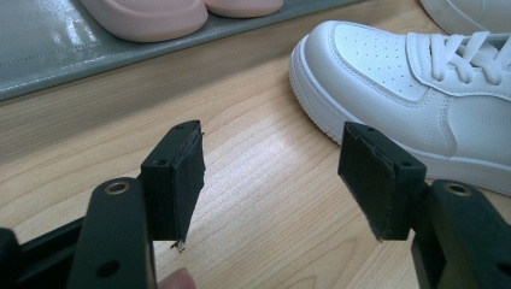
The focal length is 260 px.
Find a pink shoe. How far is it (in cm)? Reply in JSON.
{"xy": [139, 21], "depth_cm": 18.8}
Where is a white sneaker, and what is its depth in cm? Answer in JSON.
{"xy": [420, 86], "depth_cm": 17.8}
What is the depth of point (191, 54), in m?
0.223
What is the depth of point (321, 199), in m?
0.182
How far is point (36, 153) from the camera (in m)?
0.152
